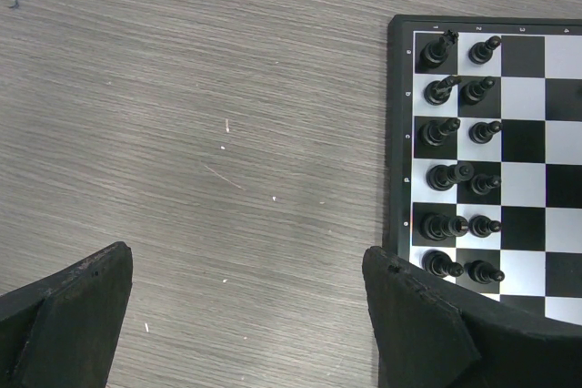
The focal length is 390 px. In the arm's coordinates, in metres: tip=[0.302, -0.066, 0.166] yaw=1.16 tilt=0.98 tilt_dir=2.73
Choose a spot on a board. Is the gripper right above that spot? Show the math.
Board: at (566, 184)
Going straight down, the gripper lands at: (250, 249)
Error right in the image ≈ 0.228 m
Error up in the image ≈ 0.046 m
Image right, in the arm's axes = (cos(yaw), sin(yaw)) = (cos(1.16), sin(1.16)) = (0.399, 0.917)
Image up, in the arm's axes = (-sin(yaw), cos(yaw)) = (-0.917, 0.399)
Move = error right × image right + error up × image up = 0.228 × (0.399, 0.917) + 0.046 × (-0.917, 0.399) = (0.049, 0.227) m
Goal = tip + move = (0.302, -0.066) + (0.049, 0.227) = (0.351, 0.161) m
Distance to move = √(0.049² + 0.227²) = 0.232 m
Lined up (within 0.02 m)? 0.232 ≥ 0.02, so no
